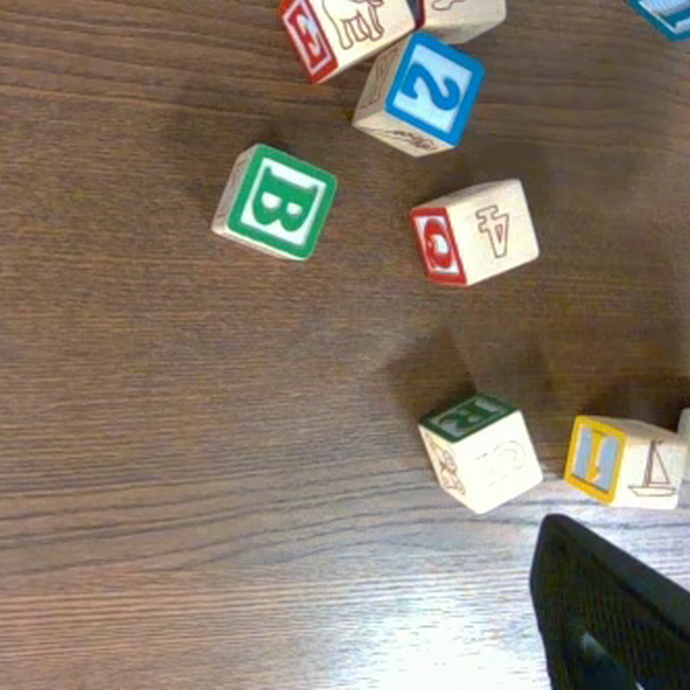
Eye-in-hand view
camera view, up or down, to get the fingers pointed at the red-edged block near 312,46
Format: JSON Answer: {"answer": "up"}
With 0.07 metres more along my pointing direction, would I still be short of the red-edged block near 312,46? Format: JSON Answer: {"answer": true}
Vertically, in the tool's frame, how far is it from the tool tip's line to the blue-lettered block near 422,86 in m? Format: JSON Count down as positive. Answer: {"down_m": -0.043}
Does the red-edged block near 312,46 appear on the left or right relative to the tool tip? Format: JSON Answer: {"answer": "right"}
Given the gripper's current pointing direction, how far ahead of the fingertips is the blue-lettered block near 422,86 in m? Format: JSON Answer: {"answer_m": 0.164}
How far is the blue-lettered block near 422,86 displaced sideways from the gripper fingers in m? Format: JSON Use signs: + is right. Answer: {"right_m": 0.053}
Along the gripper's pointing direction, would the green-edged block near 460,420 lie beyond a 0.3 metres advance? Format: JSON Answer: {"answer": false}
